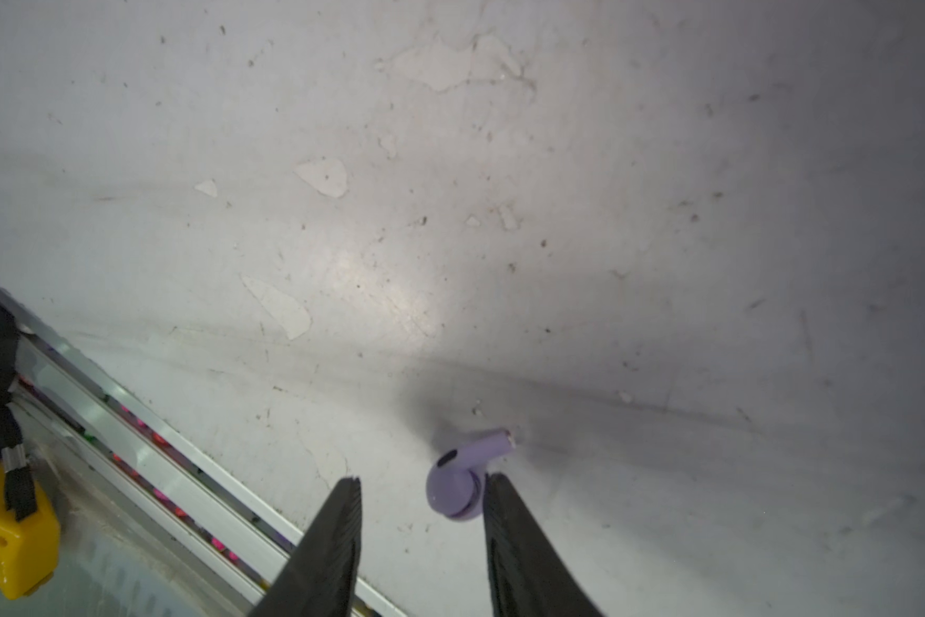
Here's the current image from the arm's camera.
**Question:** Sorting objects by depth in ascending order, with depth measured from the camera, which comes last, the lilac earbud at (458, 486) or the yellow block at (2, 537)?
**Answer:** the yellow block

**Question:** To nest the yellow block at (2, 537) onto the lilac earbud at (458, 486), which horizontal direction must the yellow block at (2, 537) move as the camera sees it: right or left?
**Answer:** right

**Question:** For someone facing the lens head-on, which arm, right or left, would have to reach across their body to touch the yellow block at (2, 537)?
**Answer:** left

